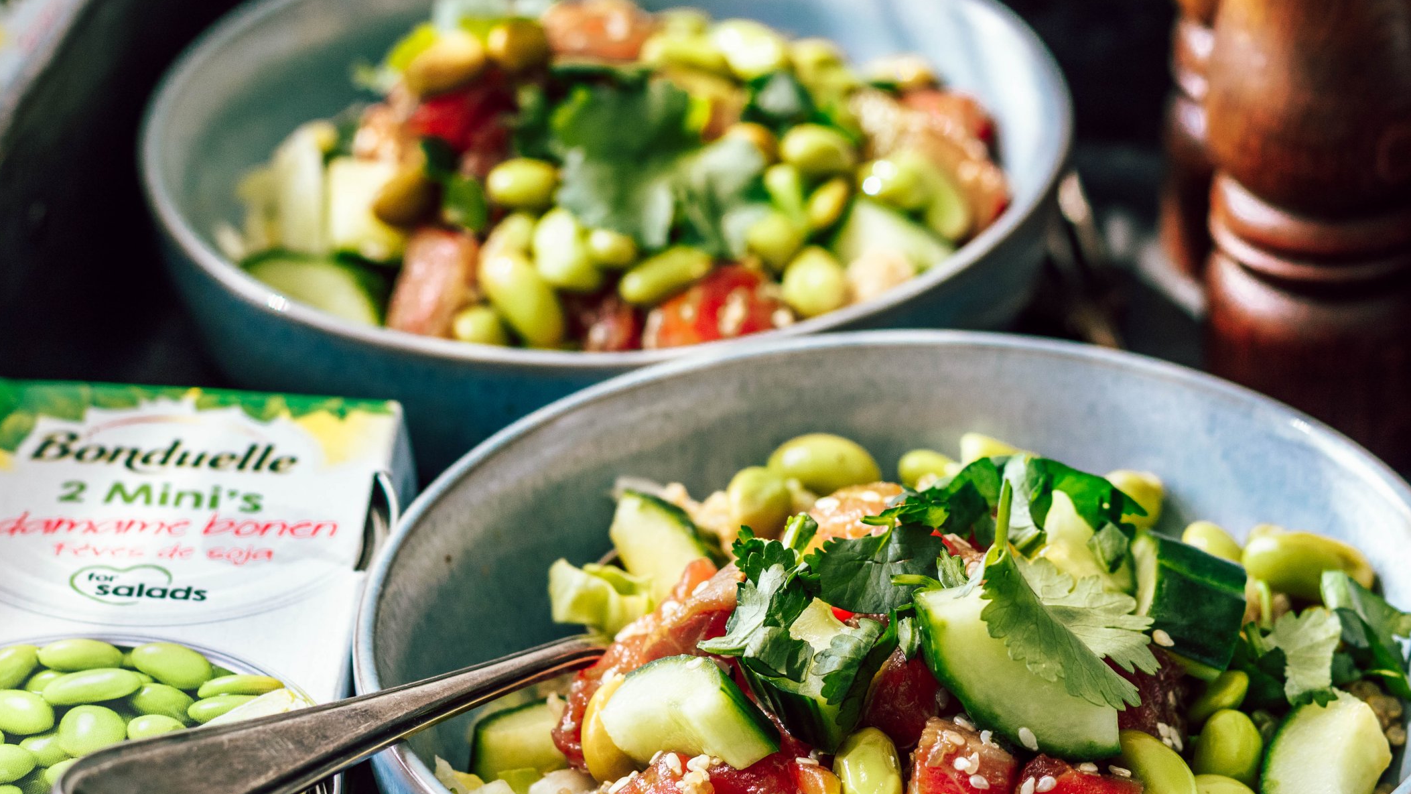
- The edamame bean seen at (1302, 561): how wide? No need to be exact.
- Around 1 cm, I'd say.
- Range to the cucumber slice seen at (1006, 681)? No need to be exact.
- The camera is 33 cm from the cucumber slice seen at (1006, 681).
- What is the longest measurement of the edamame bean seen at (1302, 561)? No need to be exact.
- Around 2 cm, longest side.
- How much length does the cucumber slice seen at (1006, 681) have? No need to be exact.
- Probably 3 cm.
